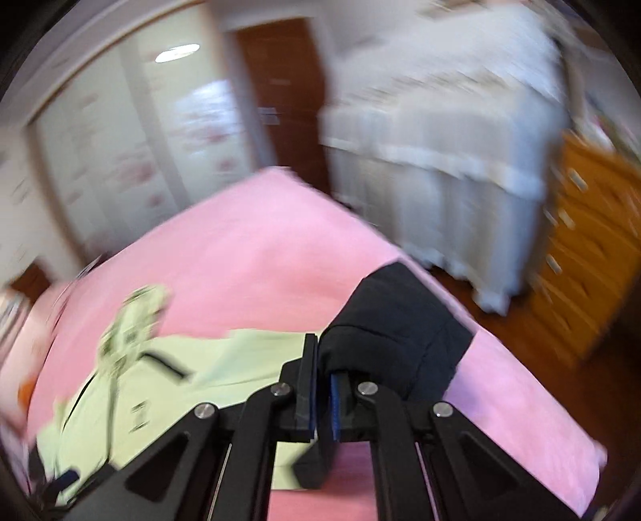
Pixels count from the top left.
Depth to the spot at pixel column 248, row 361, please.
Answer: 32.2 cm
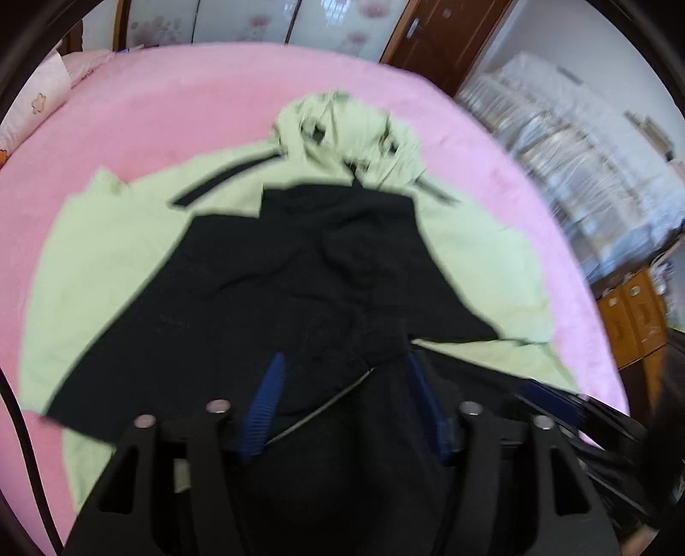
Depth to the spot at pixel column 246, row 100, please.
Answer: 37.8 cm
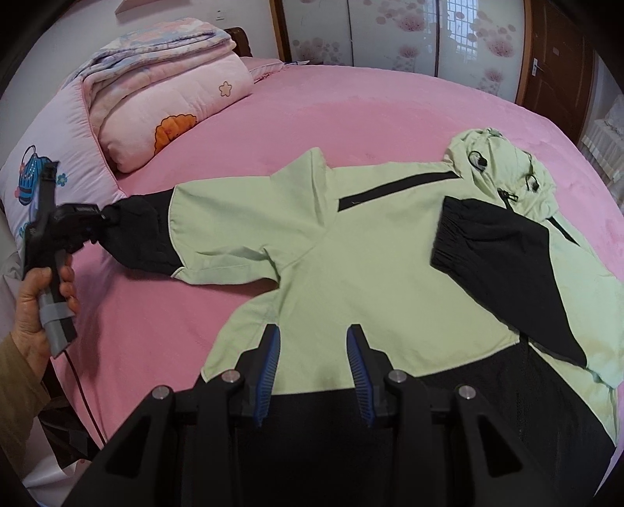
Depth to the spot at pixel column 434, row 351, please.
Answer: 17.5 cm
